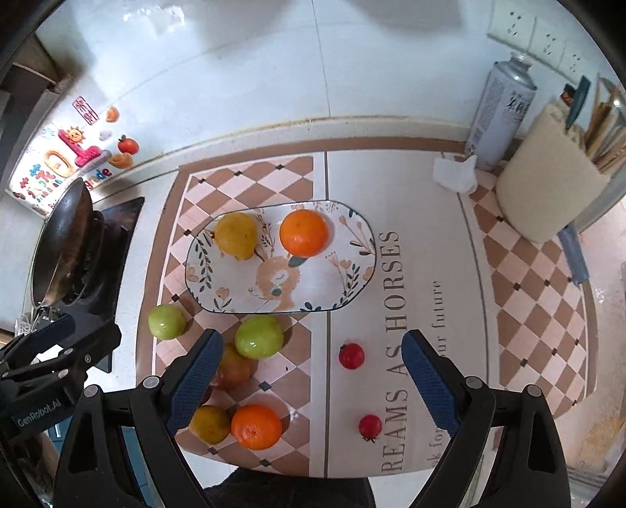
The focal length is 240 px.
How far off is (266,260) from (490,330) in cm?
35.0

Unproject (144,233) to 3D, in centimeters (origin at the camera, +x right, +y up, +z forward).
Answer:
(-35.8, 6.8, 42.5)

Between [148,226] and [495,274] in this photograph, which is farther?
[148,226]

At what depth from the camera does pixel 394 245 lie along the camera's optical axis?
0.34 m

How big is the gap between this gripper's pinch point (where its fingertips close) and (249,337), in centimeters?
16.7

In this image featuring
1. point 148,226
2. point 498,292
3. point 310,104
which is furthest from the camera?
point 148,226

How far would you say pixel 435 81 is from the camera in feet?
0.92

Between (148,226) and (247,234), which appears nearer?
(247,234)

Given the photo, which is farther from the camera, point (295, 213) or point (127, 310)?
point (127, 310)

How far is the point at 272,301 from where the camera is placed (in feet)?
1.04

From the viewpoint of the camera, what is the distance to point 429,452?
0.23 metres

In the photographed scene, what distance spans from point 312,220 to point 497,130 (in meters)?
0.36

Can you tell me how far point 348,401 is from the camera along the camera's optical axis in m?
0.27

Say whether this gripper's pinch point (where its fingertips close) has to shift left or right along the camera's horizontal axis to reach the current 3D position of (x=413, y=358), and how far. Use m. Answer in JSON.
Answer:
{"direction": "right", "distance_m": 0.044}

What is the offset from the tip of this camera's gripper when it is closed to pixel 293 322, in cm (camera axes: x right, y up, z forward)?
(-2.6, -4.1, 19.2)

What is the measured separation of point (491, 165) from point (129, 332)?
0.77 metres

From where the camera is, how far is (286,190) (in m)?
0.40

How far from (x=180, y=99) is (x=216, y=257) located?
306mm

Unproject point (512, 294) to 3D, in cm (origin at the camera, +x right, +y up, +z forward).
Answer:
(31.4, -4.5, 28.0)

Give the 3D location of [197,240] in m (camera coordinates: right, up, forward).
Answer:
(-0.185, 0.040, 0.359)

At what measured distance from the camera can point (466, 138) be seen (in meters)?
0.38

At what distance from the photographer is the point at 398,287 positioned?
12.44 inches

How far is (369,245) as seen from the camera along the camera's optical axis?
12.38 inches

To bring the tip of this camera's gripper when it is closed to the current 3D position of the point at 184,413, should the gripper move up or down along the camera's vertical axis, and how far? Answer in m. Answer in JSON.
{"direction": "down", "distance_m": 0.018}

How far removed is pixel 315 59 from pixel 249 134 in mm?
198

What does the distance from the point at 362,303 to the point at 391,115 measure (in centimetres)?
34.7

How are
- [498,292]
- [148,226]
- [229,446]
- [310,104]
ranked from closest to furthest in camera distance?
[229,446]
[498,292]
[310,104]
[148,226]
